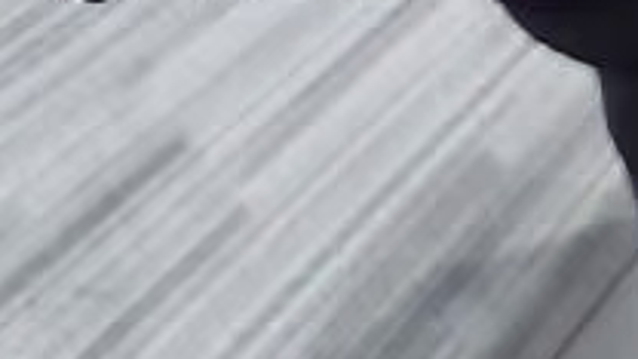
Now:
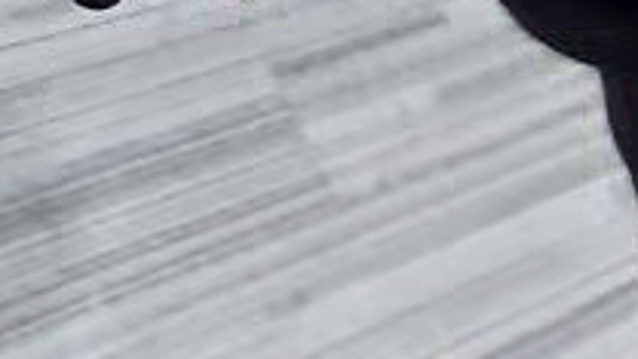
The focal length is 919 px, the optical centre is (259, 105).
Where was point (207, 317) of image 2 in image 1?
[62, 105]
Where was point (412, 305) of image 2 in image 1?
[249, 51]
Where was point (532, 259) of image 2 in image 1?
out of view
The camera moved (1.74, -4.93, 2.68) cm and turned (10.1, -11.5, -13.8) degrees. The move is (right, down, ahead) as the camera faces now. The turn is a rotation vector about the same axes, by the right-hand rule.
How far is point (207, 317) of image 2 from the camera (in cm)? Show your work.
Same point in image 1: (62, 105)
Lens distortion: small
Corrected for the turn = (62, 105) rotated by (-10.1, 11.5, 13.8) degrees = (233, 241)
Disparity in y = 241 - 317 = -76 px
Pixels from centre = 241 - 105 = 136 px
Depth = (focal length * move down - pixels from centre * move ahead) / disparity = (919 * (-4.93) - 136 * 2.68) / (-76) = (-4530.67 - 364.48) / (-76) = -4895.15 / (-76) = 64.4 cm
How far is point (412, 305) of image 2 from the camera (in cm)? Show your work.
Same point in image 1: (249, 51)
Lens distortion: small
Corrected for the turn = (249, 51) rotated by (-10.1, 11.5, 13.8) degrees = (428, 235)
Disparity in y = 235 - 305 = -70 px
Pixels from centre = 235 - 105 = 130 px
Depth = (focal length * move down - pixels from centre * move ahead) / disparity = (919 * (-4.93) - 130 * 2.68) / (-70) = (-4530.67 - 348.4) / (-70) = -4879.07 / (-70) = 69.7 cm
